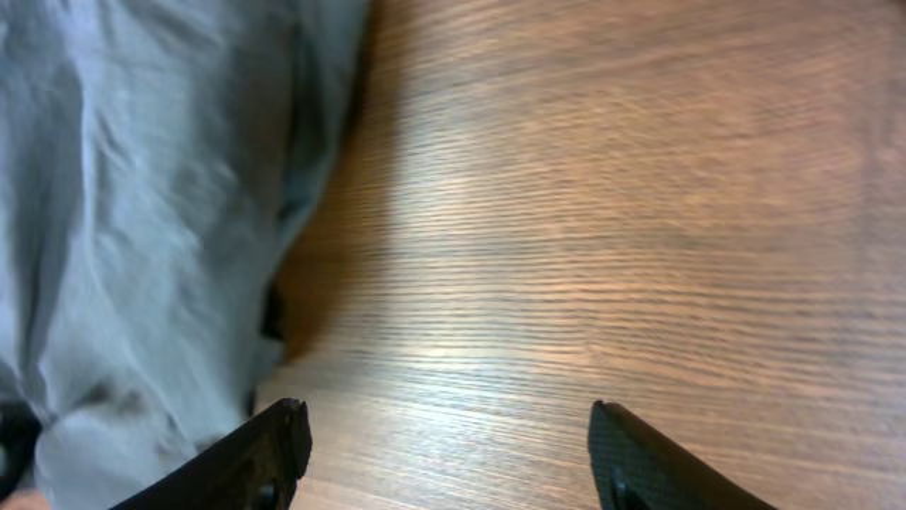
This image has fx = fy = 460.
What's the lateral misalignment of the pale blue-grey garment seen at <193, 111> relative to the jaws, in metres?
left by 0.085 m
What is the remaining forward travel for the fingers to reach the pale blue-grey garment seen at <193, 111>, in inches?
3.3 in
